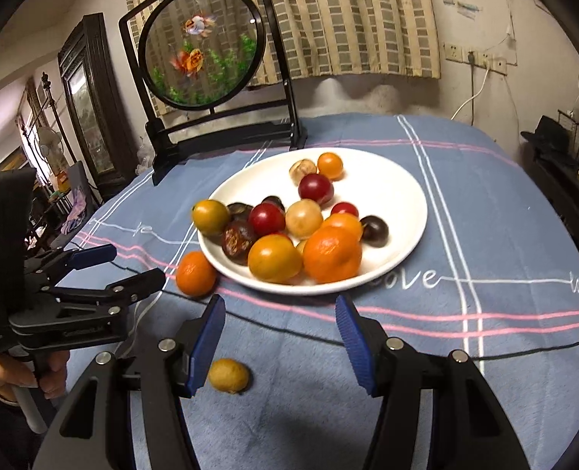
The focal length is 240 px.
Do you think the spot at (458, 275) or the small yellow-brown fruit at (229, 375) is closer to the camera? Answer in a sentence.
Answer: For the spot at (458, 275) versus the small yellow-brown fruit at (229, 375), closer to the camera is the small yellow-brown fruit at (229, 375).
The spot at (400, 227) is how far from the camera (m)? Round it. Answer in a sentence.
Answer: The estimated depth of the spot at (400, 227) from the camera is 0.22 metres.
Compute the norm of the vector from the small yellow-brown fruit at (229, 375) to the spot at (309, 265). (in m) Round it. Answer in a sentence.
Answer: The direct distance between the small yellow-brown fruit at (229, 375) and the spot at (309, 265) works out to 0.10 metres.
